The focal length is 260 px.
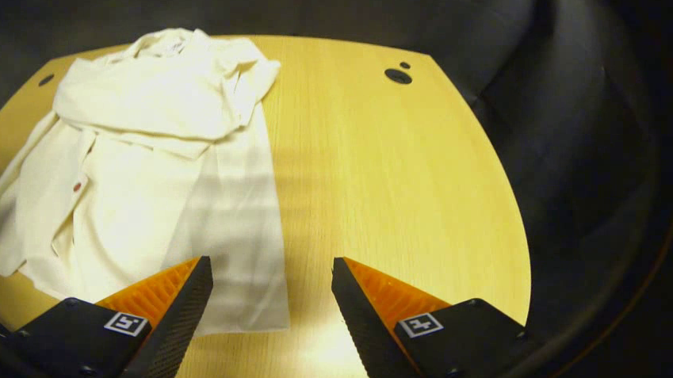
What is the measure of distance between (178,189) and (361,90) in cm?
33.6

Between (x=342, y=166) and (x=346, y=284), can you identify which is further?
(x=342, y=166)

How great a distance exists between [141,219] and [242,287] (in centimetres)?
13.1

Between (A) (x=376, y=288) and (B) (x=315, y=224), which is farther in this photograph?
(B) (x=315, y=224)

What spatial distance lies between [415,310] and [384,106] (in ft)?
1.193

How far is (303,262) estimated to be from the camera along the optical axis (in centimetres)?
23.7

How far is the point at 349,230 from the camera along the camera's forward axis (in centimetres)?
26.6

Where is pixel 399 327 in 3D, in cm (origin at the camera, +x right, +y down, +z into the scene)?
(2.8, 5.9, 8.1)

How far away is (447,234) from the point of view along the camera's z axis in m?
0.290

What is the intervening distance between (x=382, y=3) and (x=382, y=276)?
0.597 m

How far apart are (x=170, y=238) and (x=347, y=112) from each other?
0.304 meters

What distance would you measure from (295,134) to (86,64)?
0.455 metres

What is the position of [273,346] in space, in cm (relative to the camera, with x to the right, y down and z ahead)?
(-4.4, 16.6, 18.6)

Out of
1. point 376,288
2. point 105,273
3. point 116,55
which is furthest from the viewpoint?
point 116,55

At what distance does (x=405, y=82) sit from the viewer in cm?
45.4

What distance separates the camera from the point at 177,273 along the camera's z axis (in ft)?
0.366

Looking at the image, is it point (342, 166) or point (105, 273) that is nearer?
point (105, 273)

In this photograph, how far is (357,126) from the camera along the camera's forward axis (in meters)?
0.353

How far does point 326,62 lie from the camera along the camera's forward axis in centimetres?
44.0

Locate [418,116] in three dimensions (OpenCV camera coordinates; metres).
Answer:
(0.144, -0.132, 0.400)

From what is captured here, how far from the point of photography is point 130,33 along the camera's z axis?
1.130ft

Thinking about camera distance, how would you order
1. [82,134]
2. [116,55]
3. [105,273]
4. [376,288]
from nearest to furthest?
[376,288] → [105,273] → [82,134] → [116,55]

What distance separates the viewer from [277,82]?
0.373m
